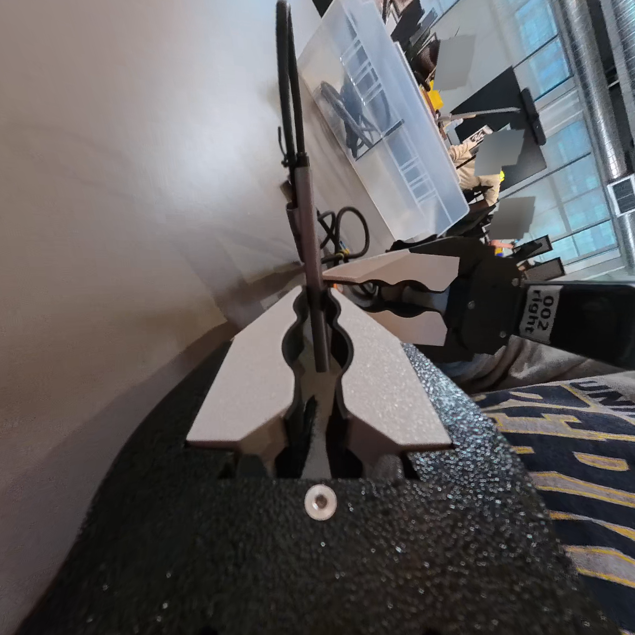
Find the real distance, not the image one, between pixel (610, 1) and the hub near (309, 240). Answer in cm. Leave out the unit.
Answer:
596.7
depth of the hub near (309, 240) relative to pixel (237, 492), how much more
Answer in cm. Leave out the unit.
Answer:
8.4
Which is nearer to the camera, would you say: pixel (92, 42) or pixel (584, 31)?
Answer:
pixel (92, 42)
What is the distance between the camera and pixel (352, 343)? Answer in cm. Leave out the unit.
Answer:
9.5
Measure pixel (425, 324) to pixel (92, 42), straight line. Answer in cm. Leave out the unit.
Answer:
24.2
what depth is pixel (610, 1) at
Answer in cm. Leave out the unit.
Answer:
318.7
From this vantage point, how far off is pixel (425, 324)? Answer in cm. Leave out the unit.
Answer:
19.0
